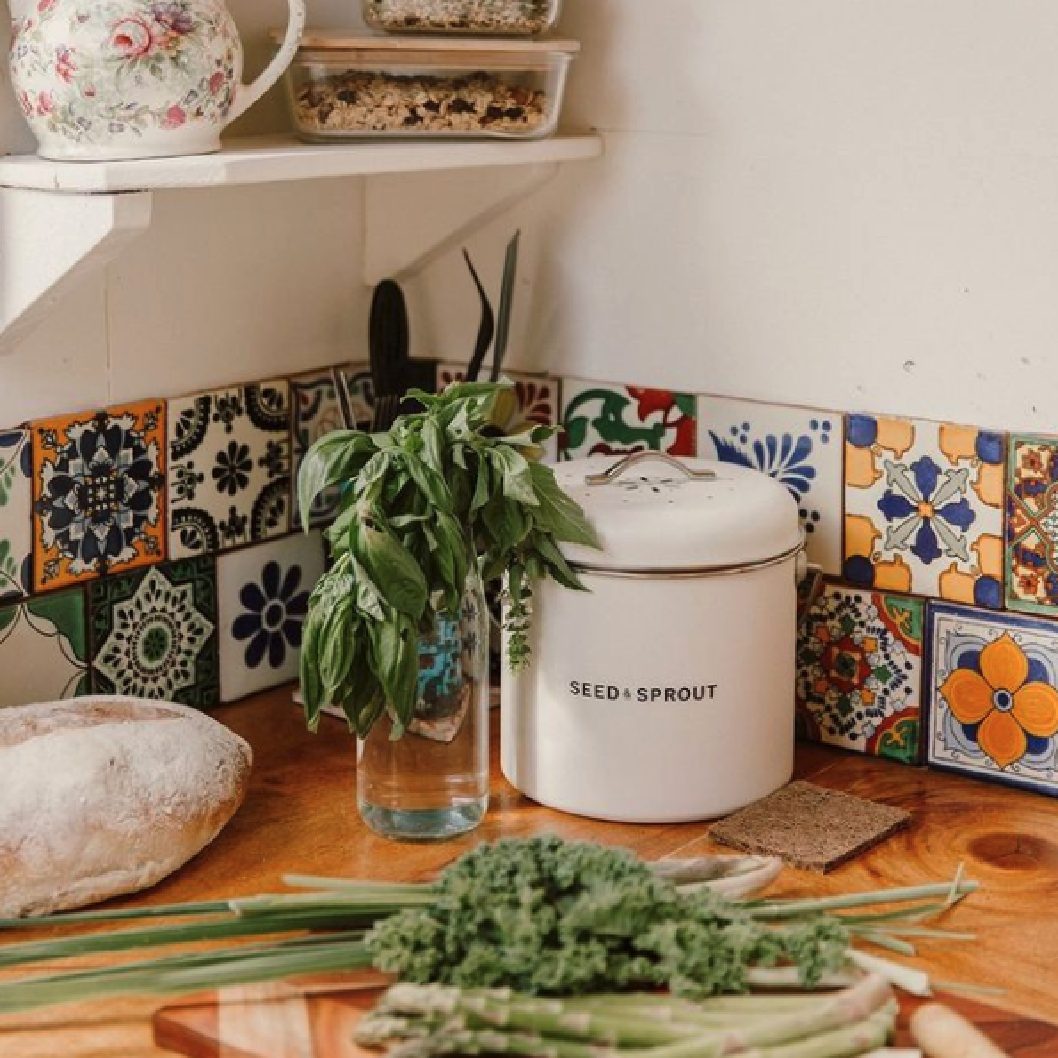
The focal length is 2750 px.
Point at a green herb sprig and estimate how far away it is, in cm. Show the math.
Pixel: (424, 543)
Edge pixels: (310, 724), (509, 386)
Apparent span = √((509 − 310)² + (724 − 386)²) = 392 px
Physical span ≈ 25.5 cm
Distance = focal length × physical span / apparent span = 2750 × 25.5 / 392 = 178.9 cm
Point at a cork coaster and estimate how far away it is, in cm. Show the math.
Pixel: (809, 825)
Edge pixels: (710, 831), (909, 822)
Apparent span = √((909 − 710)² + (831 − 822)²) = 199 px
Physical span ≈ 13.5 cm
Distance = focal length × physical span / apparent span = 2750 × 13.5 / 199 = 186.6 cm
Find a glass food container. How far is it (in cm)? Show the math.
Pixel: (425, 88)
Edge pixels: (290, 88), (564, 88)
Apparent span = 564 − 290 = 274 px
Physical span ≈ 19.2 cm
Distance = focal length × physical span / apparent span = 2750 × 19.2 / 274 = 192.7 cm
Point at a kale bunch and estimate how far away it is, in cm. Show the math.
Pixel: (591, 929)
Edge pixels: (381, 921), (847, 943)
Apparent span = √((847 − 381)² + (943 − 921)²) = 467 px
Physical span ≈ 26.8 cm
Distance = focal length × physical span / apparent span = 2750 × 26.8 / 467 = 157.8 cm
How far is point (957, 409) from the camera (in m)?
1.925
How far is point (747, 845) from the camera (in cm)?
182.7
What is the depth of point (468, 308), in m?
2.165
